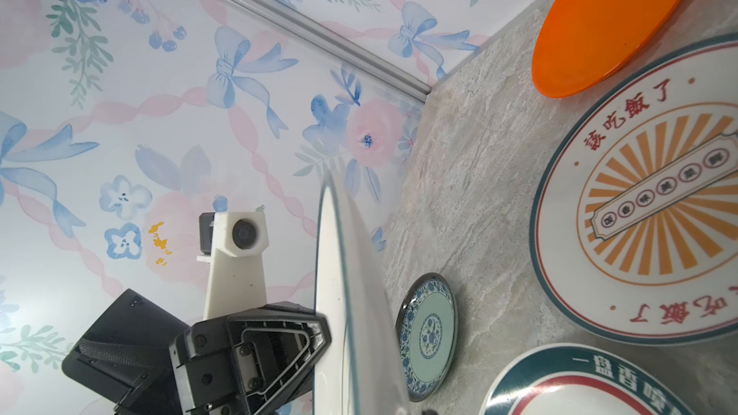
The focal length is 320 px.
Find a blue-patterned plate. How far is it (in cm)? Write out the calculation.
Position in the image: (426, 322)
Endpoints: (418, 278), (437, 386)
Size in pixels = √((437 - 418)² + (386 - 278)²) = 110 px
Physical size ≈ 14.4 cm
Distance from the camera = focal length · physical size / size in pixels = 320 · 14.4 / 110 = 41.9 cm
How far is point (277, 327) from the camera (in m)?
0.209
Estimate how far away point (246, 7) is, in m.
0.618
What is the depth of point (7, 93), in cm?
50.7
